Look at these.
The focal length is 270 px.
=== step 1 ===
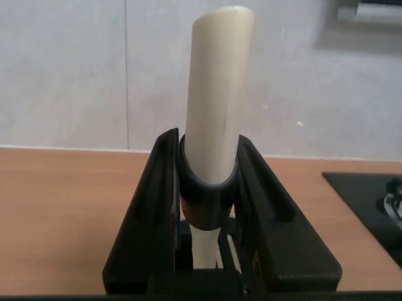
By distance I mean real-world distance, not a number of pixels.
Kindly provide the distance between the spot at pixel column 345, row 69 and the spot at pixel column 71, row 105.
691 millimeters

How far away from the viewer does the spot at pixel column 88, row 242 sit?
443 millimeters

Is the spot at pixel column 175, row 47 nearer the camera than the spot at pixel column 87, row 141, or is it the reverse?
The spot at pixel column 175, row 47

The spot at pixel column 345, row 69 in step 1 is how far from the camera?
698 millimeters

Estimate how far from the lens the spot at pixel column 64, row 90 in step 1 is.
641 millimeters

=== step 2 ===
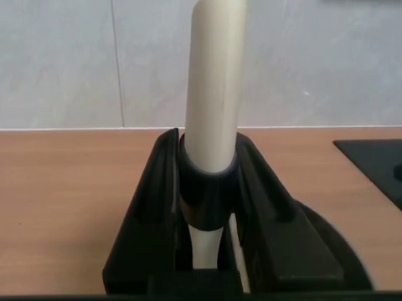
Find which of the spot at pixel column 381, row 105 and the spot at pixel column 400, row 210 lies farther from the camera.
The spot at pixel column 381, row 105

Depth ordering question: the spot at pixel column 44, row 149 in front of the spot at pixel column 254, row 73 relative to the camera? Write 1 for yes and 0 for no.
1

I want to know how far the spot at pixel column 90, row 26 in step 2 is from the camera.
554 millimeters

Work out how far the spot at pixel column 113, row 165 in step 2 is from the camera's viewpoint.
530 millimeters

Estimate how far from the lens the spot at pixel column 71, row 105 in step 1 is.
663 millimeters

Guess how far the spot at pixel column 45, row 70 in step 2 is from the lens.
593 millimeters

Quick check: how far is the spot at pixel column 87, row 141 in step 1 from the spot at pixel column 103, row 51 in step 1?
246 millimeters

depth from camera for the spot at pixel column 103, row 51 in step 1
603 millimeters

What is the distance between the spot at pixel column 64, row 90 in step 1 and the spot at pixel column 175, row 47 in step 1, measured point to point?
287 millimeters

